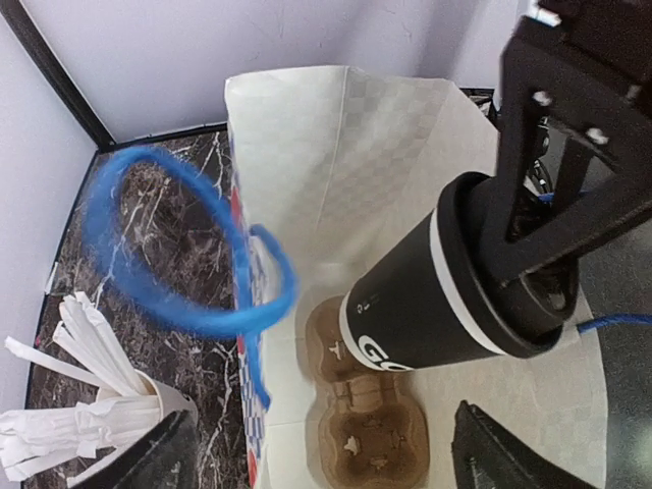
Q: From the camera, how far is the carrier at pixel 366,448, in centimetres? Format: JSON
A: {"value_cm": 32.8}
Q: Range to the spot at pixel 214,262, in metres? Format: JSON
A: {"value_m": 0.479}
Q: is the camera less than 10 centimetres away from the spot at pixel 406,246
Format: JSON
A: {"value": false}
